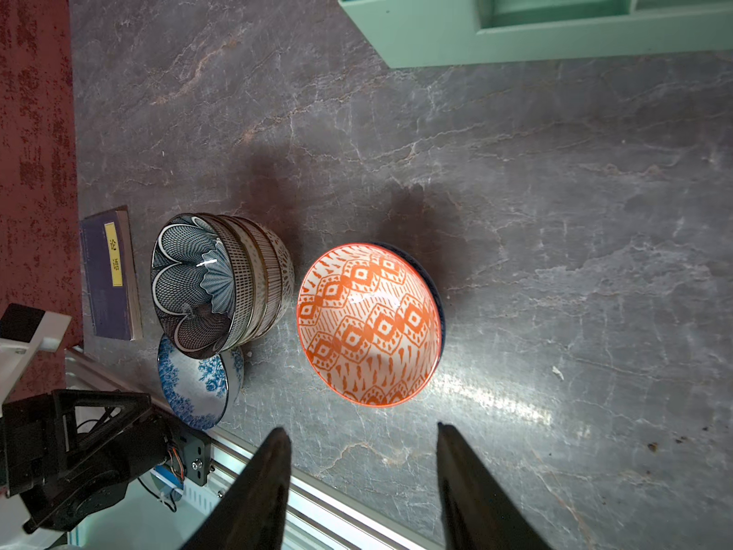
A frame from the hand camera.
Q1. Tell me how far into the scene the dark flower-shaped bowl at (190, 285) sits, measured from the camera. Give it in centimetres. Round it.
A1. Around 30 cm.

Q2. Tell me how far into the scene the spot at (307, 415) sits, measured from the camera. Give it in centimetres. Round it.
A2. Around 35 cm.

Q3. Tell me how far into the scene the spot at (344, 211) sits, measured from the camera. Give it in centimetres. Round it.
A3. Around 31 cm.

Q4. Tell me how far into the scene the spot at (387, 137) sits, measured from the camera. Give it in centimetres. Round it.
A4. Around 28 cm.

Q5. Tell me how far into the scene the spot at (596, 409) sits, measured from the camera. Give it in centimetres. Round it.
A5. Around 24 cm.

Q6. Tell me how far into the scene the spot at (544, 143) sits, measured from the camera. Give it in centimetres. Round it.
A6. Around 23 cm.

